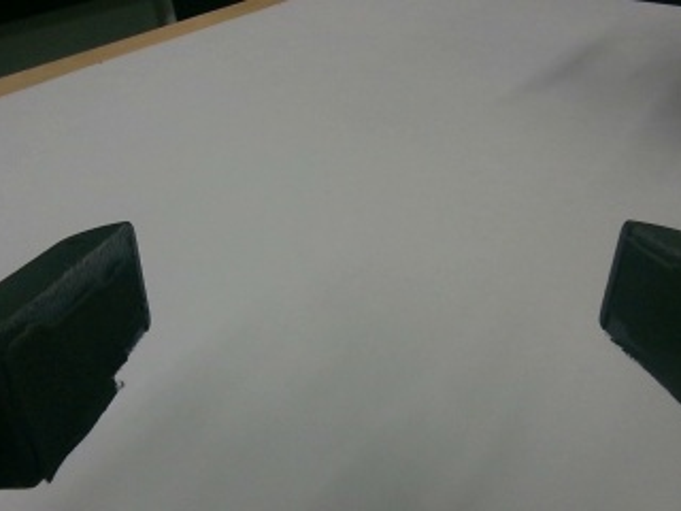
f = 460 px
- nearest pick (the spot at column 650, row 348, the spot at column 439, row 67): spot at column 650, row 348
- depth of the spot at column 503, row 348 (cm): 17
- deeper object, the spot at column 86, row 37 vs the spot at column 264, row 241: spot at column 86, row 37
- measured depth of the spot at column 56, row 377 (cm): 6
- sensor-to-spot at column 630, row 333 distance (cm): 8
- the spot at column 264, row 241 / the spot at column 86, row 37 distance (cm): 170
